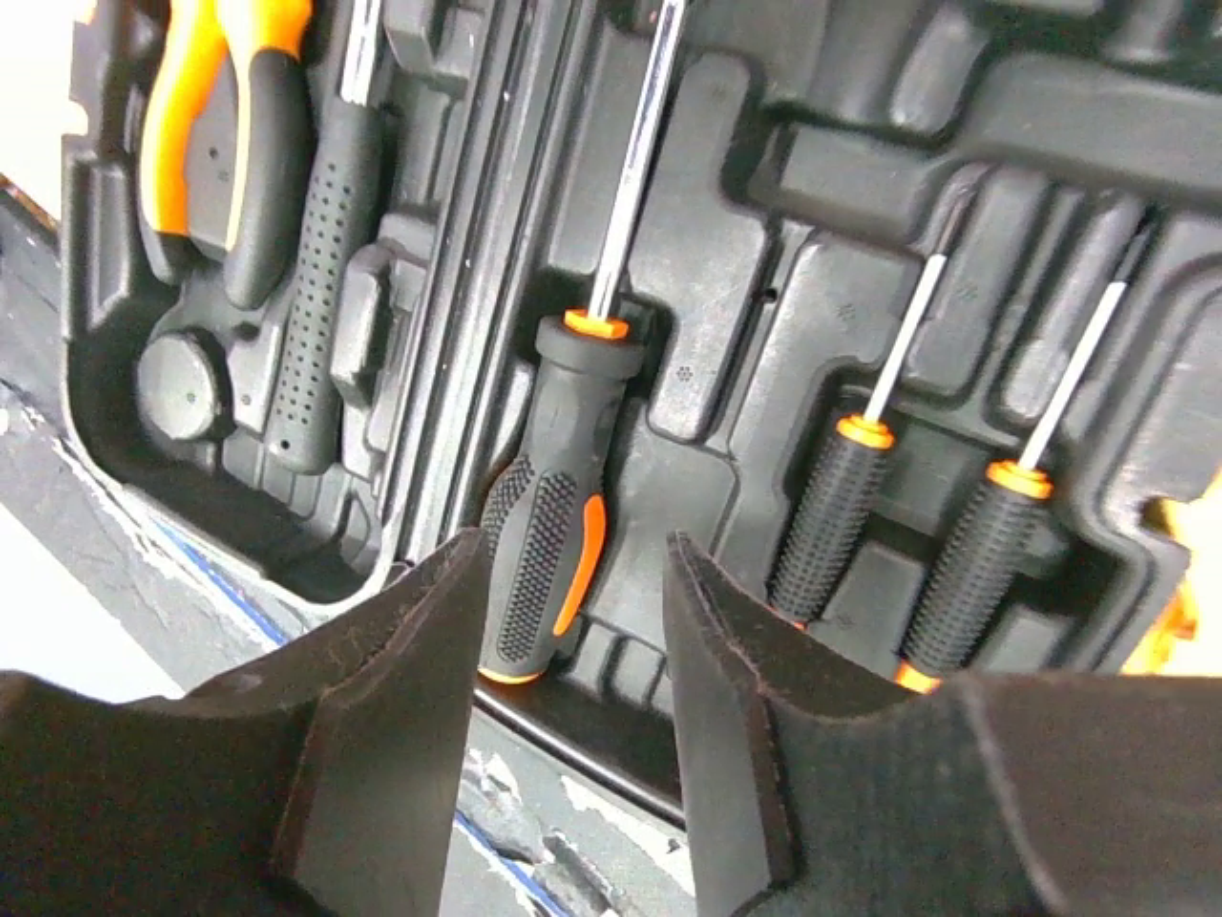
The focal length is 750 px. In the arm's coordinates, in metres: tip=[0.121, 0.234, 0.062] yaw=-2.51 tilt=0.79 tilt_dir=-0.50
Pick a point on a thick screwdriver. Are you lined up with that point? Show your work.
Thick screwdriver: pixel (340, 205)
Spot straight below the gripper: (637, 511)
Gap right in the image ≈ -0.083 m
Gap up in the image ≈ 0.076 m
Image right, in the arm's axes = (cos(yaw), sin(yaw)) = (cos(-2.51), sin(-2.51)) = (-0.807, -0.590)
Image up, in the arm's axes = (-sin(yaw), cos(yaw)) = (0.590, -0.807)
Move = gap right × image right + gap up × image up = -0.083 × (-0.807, -0.590) + 0.076 × (0.590, -0.807) = (0.112, -0.012) m
Goal = tip + move = (0.121, 0.234) + (0.112, -0.012) = (0.233, 0.222) m
Length of the move = √(0.112² + (-0.012)²) = 0.113 m
Lined up (within 0.02 m)? 0.113 ≥ 0.02, so no
